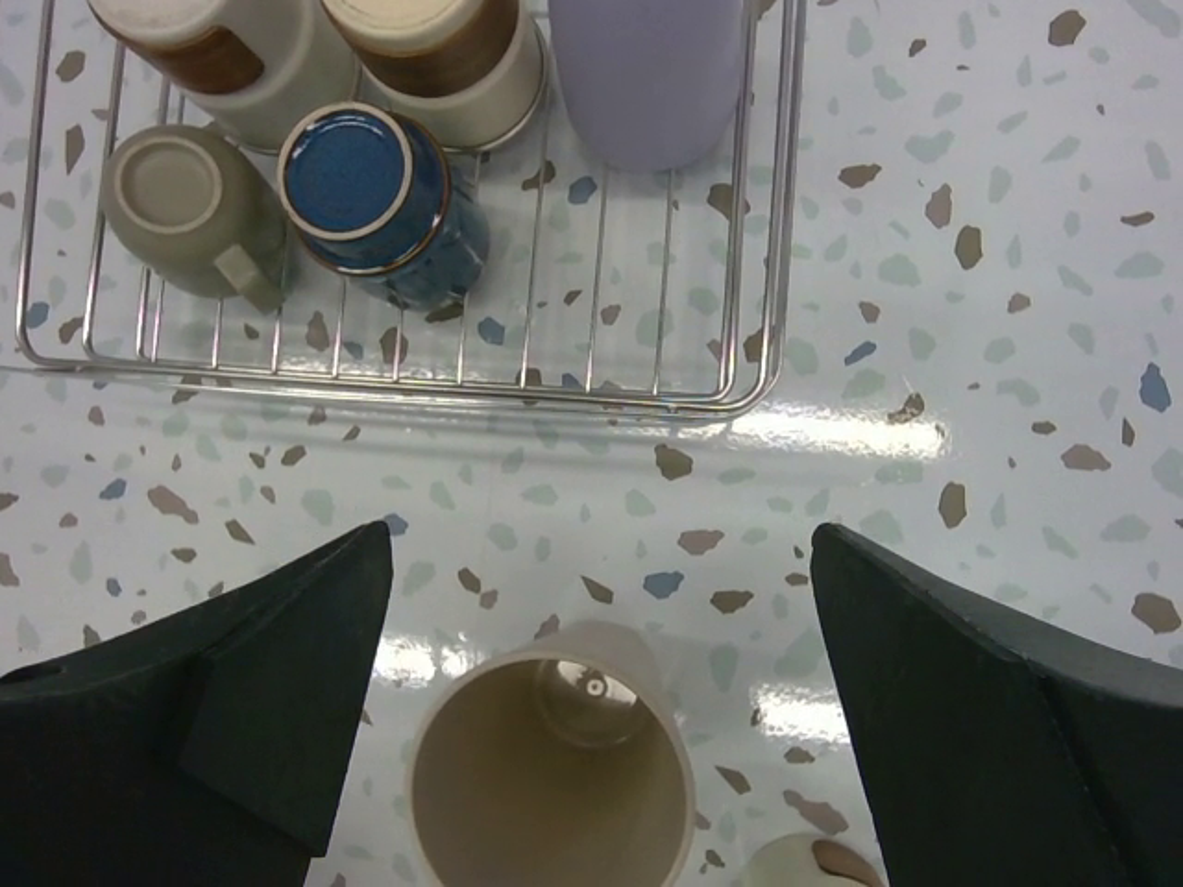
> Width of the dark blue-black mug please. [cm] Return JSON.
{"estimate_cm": 6.0}
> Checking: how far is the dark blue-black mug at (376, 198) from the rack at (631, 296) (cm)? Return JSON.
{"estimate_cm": 13.5}
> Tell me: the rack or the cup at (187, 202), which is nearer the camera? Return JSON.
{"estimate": "cup"}
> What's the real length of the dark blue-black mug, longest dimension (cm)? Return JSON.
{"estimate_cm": 9.2}
